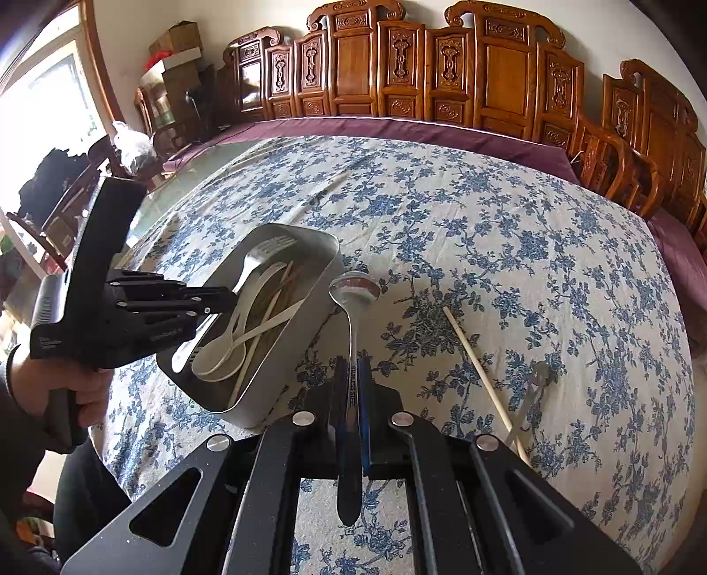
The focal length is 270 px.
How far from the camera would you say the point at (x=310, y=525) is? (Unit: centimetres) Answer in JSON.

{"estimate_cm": 16.0}

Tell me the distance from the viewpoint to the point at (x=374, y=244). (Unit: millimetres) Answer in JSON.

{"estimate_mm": 342}

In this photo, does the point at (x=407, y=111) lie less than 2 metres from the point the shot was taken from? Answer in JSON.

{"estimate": true}

